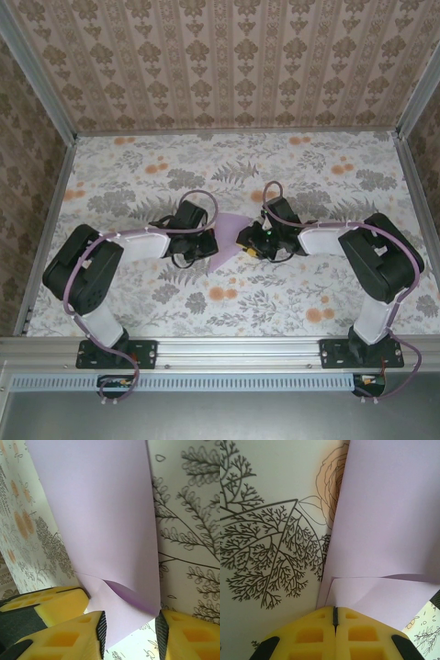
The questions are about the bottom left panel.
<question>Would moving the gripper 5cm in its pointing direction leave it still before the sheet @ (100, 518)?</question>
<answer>No</answer>
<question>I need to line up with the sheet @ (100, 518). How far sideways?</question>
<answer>Left by 1.7cm</answer>
